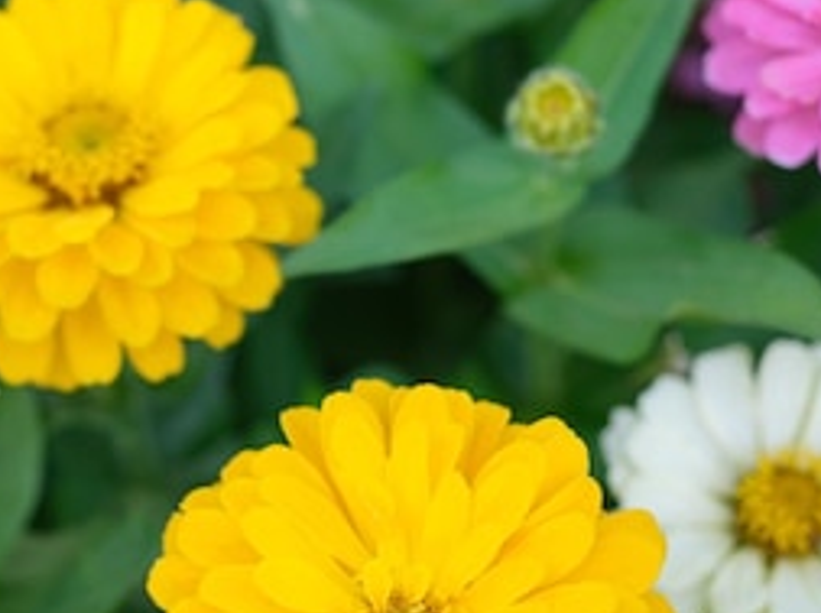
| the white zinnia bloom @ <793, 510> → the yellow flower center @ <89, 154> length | 12 centimetres |
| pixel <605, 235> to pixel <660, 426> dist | 5 centimetres |
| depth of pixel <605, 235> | 52 centimetres |
